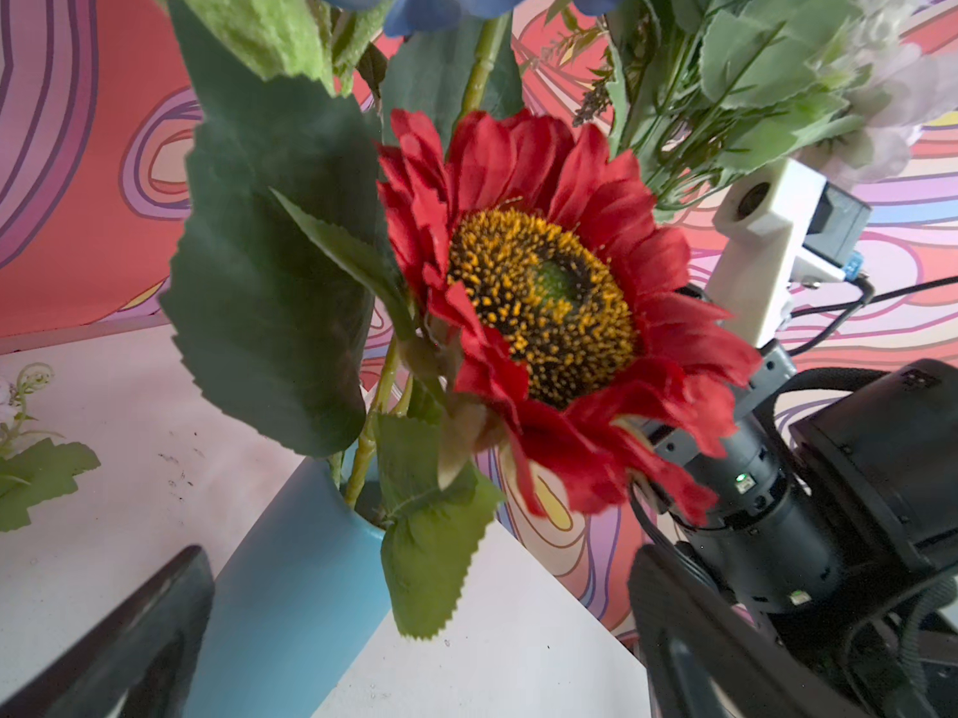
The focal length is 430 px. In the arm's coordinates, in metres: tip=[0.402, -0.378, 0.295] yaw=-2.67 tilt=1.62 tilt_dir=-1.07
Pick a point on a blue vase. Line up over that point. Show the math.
Blue vase: pixel (303, 600)
Where the gripper would land: below the image
Gap right in the image: about 0.011 m
Gap up in the image: about 0.068 m
Image right, in the arm's axes = (cos(yaw), sin(yaw)) = (cos(-2.67), sin(-2.67)) = (-0.891, -0.454)
Image up, in the arm's axes = (-sin(yaw), cos(yaw)) = (0.454, -0.891)
Move = gap right * image right + gap up * image up = 0.011 * (-0.891, -0.454) + 0.068 * (0.454, -0.891) = (0.021, -0.066) m
New position = tip + move = (0.402, -0.378) + (0.021, -0.066) = (0.423, -0.444) m
Length of the move = sqrt(0.021^2 + (-0.066)^2) = 0.069 m
Lined up before the move (within 0.02 m)? 0.069 >= 0.02, so no
